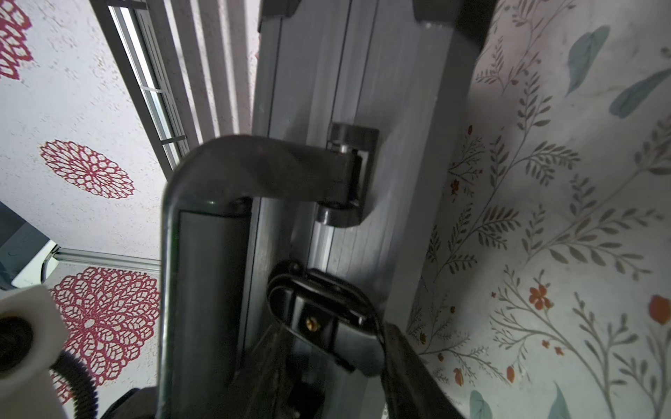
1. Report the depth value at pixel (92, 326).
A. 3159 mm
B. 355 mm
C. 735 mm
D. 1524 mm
C. 735 mm
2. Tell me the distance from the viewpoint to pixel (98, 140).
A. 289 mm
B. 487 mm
B. 487 mm
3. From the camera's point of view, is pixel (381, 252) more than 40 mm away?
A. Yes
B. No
A. Yes
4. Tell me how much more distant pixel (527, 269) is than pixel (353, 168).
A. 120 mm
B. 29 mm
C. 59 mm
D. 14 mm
C. 59 mm
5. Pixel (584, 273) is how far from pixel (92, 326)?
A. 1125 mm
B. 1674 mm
A. 1125 mm
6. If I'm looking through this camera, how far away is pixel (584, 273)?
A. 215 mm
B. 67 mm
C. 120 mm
C. 120 mm
